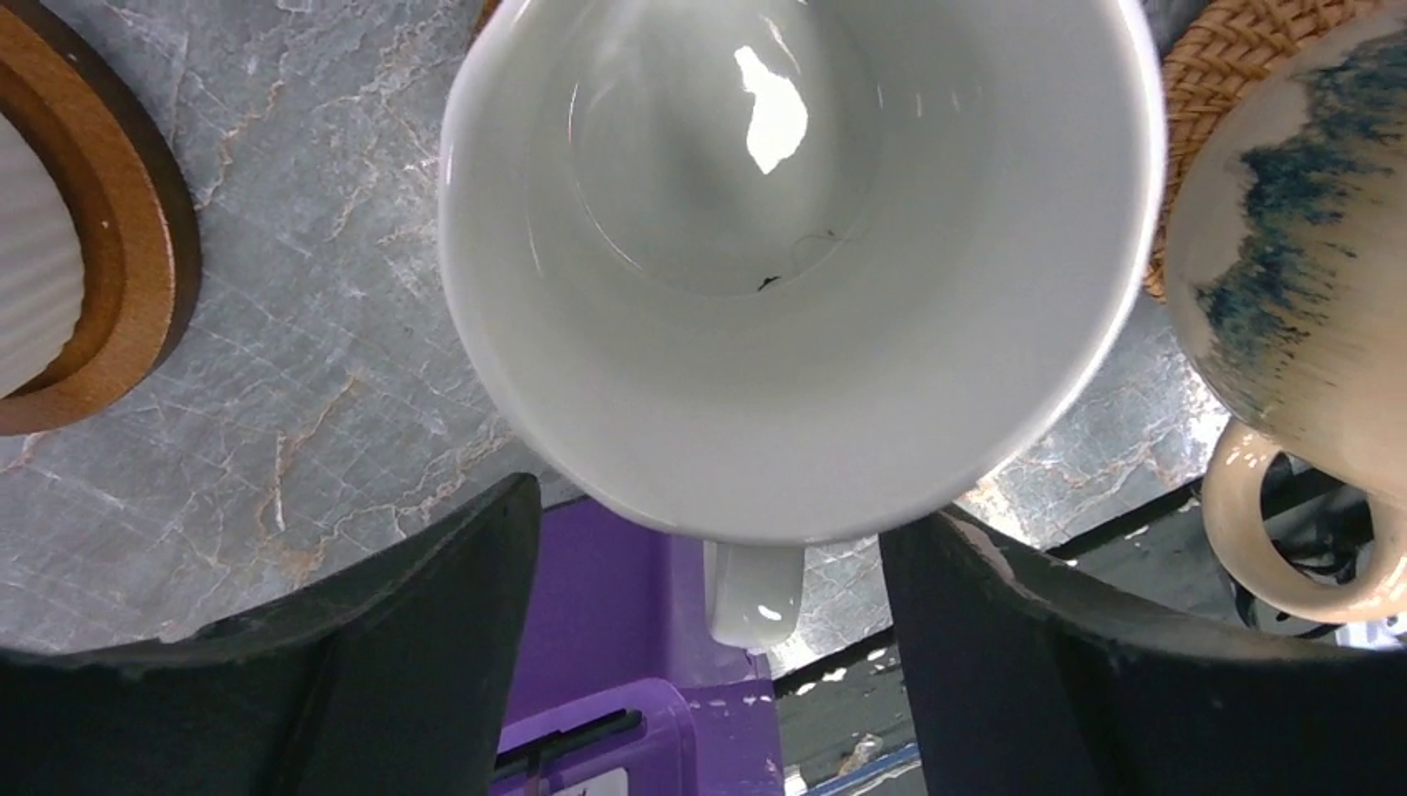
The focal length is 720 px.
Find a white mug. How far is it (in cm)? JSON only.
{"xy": [1286, 231], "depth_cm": 13.0}
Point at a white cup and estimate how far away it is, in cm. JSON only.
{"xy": [798, 203], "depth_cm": 16.8}
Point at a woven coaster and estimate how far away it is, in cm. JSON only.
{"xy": [1248, 33], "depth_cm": 16.6}
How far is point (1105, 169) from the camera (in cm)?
8.9
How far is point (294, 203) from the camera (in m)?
0.166
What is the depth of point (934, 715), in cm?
11.3
